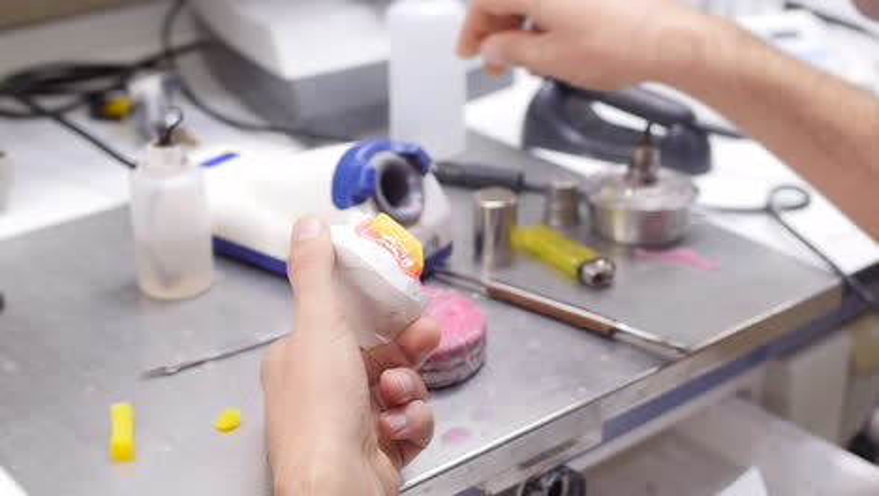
- In terms of distance to the camera, which is greater: the metal probe tool at column 560, row 310 or the white dental plaster cast?
- the metal probe tool
- What's the distance to the round metal container at column 641, row 209 from the camera position? Roughly is fine.
- 109 cm
- From the camera, how far is the point at column 316, row 401? Roughly is fine.
- 85 cm
